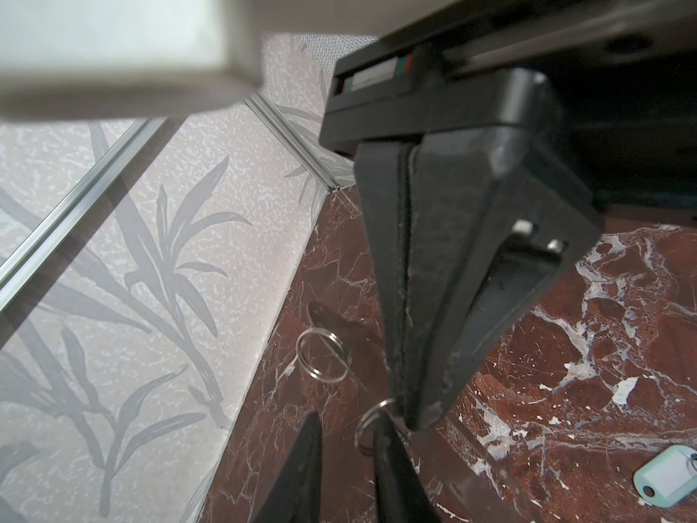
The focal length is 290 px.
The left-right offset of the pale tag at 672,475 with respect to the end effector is 23.9 cm right.
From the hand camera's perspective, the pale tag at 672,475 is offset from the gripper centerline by 13.9 cm down.
